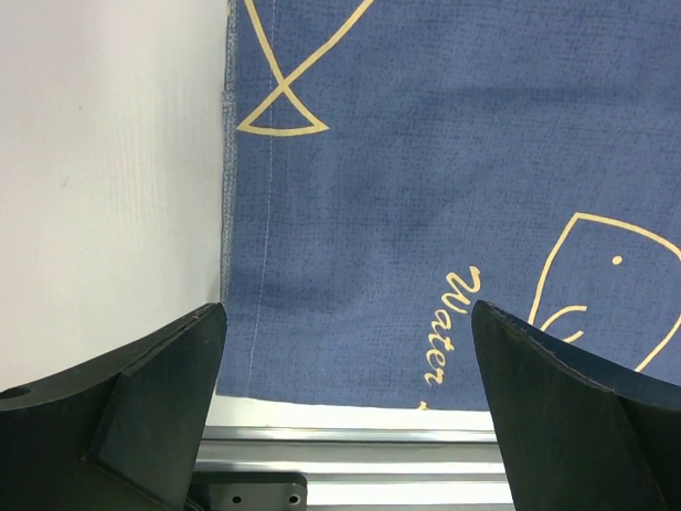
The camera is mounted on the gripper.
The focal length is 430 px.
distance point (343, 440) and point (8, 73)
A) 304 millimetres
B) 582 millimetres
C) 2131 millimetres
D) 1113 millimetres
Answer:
A
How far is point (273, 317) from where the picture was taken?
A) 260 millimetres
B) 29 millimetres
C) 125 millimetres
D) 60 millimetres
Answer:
A
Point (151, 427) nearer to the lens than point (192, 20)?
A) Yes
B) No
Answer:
A
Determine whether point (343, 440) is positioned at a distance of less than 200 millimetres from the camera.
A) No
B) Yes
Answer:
A
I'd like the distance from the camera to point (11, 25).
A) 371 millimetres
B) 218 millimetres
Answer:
B
